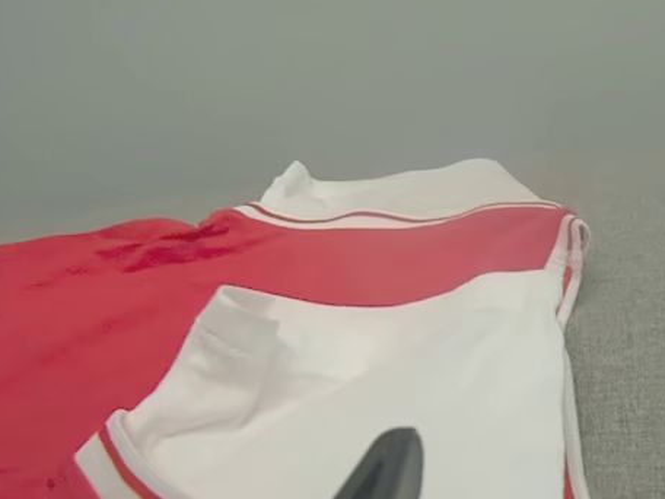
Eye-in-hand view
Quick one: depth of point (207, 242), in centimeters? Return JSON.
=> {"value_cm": 36.4}
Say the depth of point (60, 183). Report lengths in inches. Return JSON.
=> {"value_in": 36.3}
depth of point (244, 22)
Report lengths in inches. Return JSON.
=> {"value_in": 29.9}
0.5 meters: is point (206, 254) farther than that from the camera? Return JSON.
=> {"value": false}
